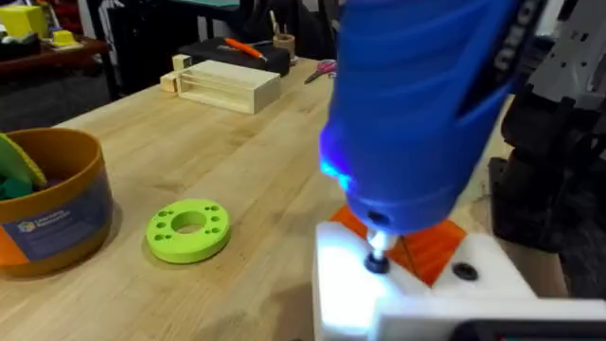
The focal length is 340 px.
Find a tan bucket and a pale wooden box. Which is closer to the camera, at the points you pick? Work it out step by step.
Tan bucket: at (57, 213), depth ~ 30.3 cm
Pale wooden box: at (227, 85), depth ~ 67.8 cm
Comparison: 30.3 < 67.8
Answer: tan bucket
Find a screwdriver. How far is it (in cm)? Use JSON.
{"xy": [417, 104], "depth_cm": 9.4}
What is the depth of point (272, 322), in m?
0.31
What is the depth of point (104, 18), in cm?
229.7
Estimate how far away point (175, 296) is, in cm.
32.3
